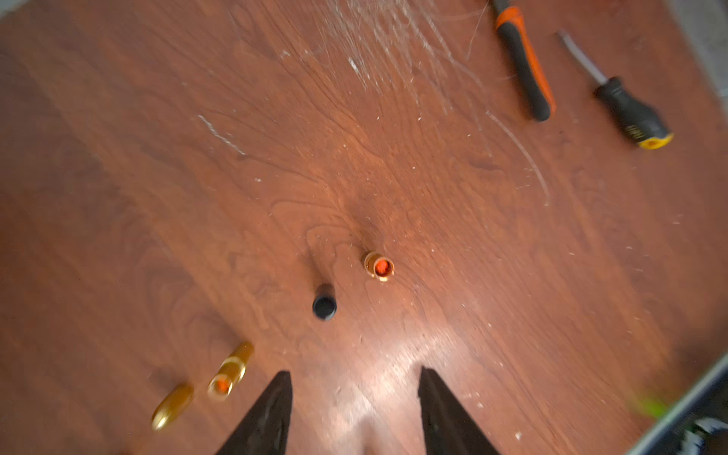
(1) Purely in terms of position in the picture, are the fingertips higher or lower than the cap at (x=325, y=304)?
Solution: The fingertips are lower in the picture.
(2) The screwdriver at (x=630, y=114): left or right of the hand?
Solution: Right for the screwdriver at (x=630, y=114).
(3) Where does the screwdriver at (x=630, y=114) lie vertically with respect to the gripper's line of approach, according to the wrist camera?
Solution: 2.8 inches up.
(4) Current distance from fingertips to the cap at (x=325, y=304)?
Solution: 4.8 inches from the fingertips.
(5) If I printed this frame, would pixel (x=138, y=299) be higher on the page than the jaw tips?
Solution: Yes.
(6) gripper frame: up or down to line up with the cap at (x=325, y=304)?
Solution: The gripper should go down.
